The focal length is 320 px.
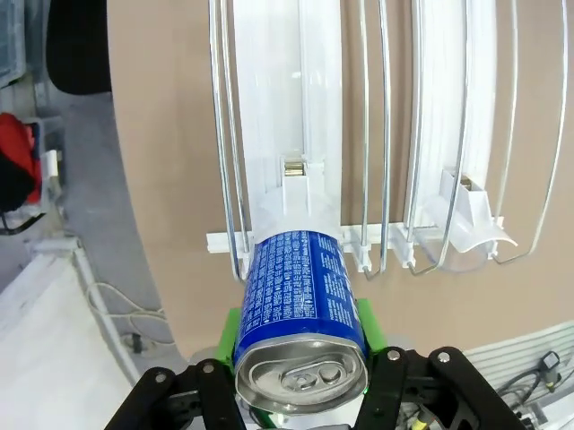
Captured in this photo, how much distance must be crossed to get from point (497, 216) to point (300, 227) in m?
0.177

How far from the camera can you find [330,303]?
0.390ft

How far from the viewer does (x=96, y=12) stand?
0.520 m

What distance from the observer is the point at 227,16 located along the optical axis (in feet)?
0.555

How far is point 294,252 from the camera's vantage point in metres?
0.147

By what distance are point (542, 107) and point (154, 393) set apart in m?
0.315

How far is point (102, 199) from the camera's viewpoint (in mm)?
1159

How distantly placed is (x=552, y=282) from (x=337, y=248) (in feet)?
1.017

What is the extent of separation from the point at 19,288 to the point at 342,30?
1.546m

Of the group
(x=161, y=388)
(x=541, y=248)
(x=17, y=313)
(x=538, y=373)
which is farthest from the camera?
(x=17, y=313)

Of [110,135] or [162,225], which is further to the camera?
[110,135]

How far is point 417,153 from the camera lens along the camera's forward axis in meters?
0.211

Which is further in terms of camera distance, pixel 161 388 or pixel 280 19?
pixel 280 19

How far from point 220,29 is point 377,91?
0.110 meters

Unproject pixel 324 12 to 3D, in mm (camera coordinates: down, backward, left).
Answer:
(-134, -167, -19)

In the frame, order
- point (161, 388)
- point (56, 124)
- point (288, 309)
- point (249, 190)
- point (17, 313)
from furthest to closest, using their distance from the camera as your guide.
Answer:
point (56, 124), point (17, 313), point (249, 190), point (288, 309), point (161, 388)

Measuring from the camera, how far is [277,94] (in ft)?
0.627

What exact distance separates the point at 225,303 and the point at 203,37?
21.1cm

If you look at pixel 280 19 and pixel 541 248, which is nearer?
pixel 280 19

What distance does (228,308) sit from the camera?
27.8 cm

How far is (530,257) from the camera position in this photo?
0.885 feet

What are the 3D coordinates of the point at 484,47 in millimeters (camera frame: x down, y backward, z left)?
(-129, -174, -134)

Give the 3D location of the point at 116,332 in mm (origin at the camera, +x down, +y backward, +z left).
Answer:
(530, -1468, 929)
